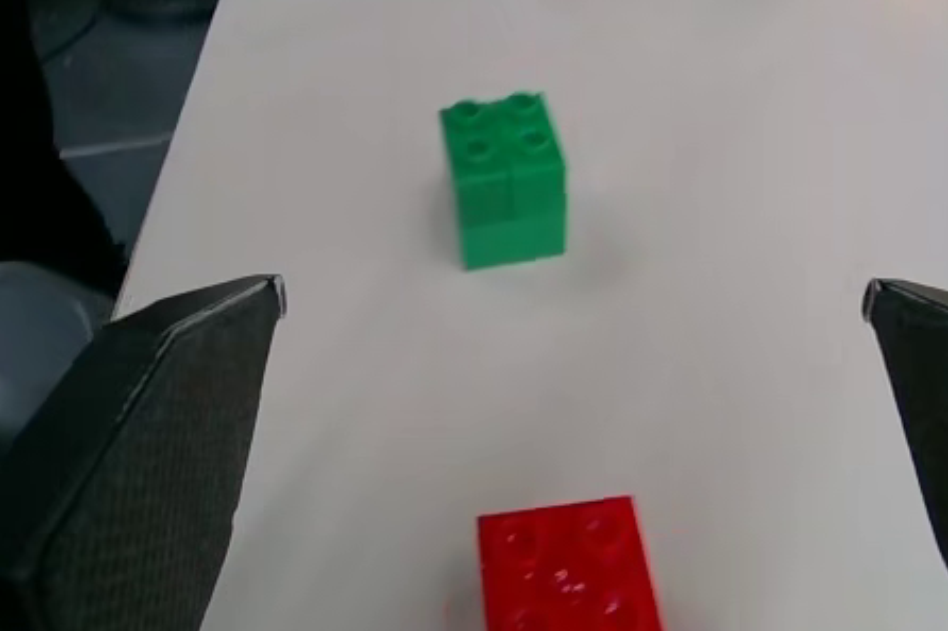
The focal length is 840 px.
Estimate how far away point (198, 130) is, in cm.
29.0
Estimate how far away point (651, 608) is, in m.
0.147
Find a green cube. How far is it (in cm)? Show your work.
Position in the image: (506, 179)
Opposite edges: (496, 100), (521, 261)
Size in pixels = √((521 - 496)² + (261 - 100)²) = 163 px
Actual size ≈ 4.7 cm
Depth = focal length · actual size / size in pixels = 840 · 4.7 / 163 = 24.2 cm
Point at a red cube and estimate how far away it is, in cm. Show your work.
Position in the image: (572, 610)
Opposite edges: (485, 627), (658, 603)
Size in pixels = √((658 - 485)² + (627 - 603)²) = 175 px
Actual size ≈ 3.1 cm
Depth = focal length · actual size / size in pixels = 840 · 3.1 / 175 = 14.9 cm
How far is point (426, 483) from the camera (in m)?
0.198
